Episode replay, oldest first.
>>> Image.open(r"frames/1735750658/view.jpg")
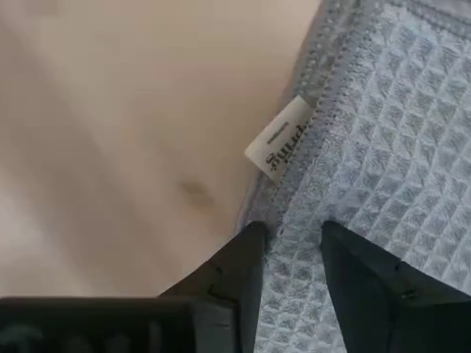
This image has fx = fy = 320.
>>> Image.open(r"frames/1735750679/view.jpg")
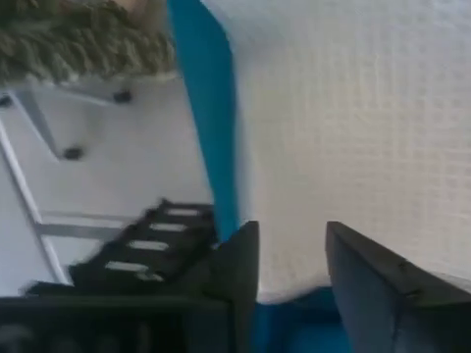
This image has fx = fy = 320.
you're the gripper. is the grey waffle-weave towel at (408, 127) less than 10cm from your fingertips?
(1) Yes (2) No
(1) Yes
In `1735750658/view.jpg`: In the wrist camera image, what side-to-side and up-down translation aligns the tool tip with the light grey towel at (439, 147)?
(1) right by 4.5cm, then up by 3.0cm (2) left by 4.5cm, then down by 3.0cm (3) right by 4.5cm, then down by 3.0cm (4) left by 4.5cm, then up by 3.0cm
(1) right by 4.5cm, then up by 3.0cm
